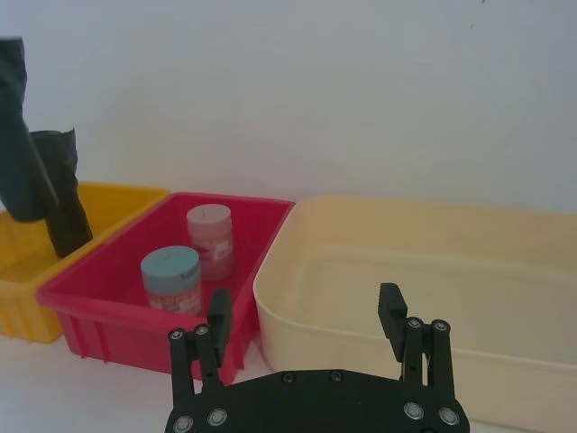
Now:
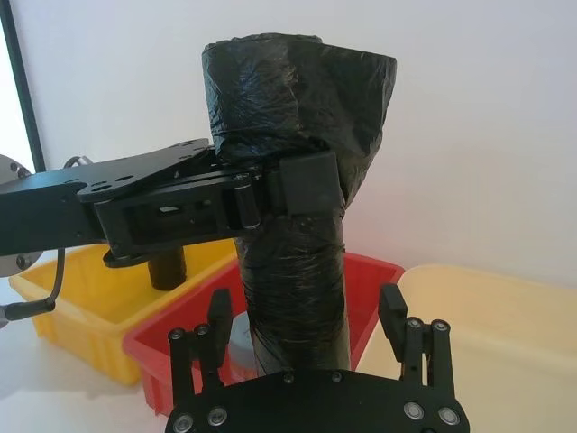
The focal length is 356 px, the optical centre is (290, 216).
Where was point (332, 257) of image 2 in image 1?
moved
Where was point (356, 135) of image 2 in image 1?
moved
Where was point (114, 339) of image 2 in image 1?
[25, 297]
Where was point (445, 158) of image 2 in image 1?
[320, 103]
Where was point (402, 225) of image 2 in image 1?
[292, 167]
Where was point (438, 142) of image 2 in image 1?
[312, 90]
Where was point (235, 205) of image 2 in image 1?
moved
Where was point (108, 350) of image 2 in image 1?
[21, 311]
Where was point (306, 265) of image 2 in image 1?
moved
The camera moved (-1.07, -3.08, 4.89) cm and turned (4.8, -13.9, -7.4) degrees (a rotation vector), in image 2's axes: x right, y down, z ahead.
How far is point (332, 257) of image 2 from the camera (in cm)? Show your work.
Same point in image 1: it moved, so can't triangulate
Depth ≈ 14.0 cm
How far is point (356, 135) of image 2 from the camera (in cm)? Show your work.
Same point in image 1: it moved, so can't triangulate
Depth ≈ 12.8 cm
